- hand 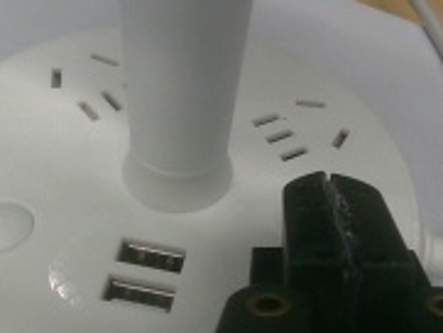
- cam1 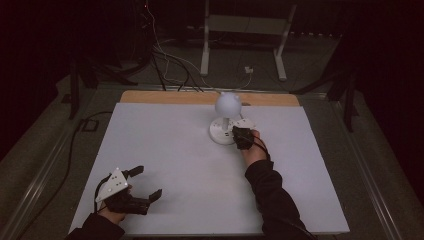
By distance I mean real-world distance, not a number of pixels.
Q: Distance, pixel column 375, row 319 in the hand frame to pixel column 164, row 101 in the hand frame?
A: 49 mm
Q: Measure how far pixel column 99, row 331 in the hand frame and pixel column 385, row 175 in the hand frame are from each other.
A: 74 mm
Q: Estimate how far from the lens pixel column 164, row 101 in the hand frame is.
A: 93 mm
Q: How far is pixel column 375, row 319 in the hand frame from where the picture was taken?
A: 73 mm
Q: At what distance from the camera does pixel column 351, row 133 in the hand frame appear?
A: 136 mm
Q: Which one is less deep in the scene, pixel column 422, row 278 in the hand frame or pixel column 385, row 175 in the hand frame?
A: pixel column 422, row 278 in the hand frame
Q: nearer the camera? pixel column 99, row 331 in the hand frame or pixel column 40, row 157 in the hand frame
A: pixel column 99, row 331 in the hand frame
